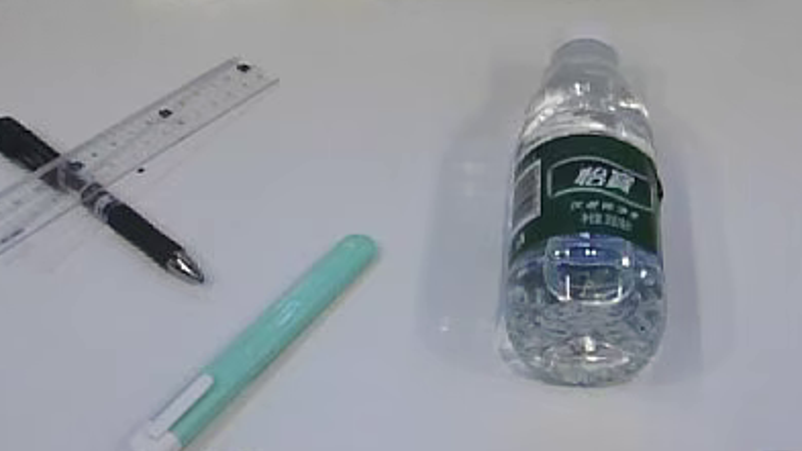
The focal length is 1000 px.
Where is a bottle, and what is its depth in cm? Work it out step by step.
Location: (588, 217)
Opposite edges: (509, 214), (662, 214)
Apparent size = 662 − 509 = 153 px
True size ≈ 5.9 cm
Distance = focal length × true size / apparent size = 1000 × 5.9 / 153 = 38.6 cm
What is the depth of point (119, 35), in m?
0.518
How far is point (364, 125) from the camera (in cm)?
48.1
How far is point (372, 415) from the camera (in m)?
0.382
